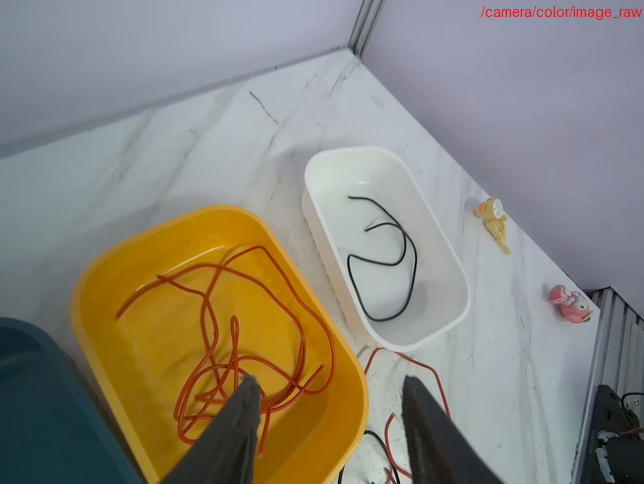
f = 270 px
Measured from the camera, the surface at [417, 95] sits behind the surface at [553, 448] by 0.249 meters.
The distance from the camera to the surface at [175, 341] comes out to 0.273 meters.
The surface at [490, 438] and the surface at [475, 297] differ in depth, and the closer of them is the surface at [490, 438].
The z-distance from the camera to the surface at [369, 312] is 0.347 meters.
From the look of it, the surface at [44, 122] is 0.329 meters from the camera.
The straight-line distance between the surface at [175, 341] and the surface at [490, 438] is 0.381 meters.
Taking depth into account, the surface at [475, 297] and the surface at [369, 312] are 0.189 meters apart.
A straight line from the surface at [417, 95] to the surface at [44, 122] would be 0.625 meters long.
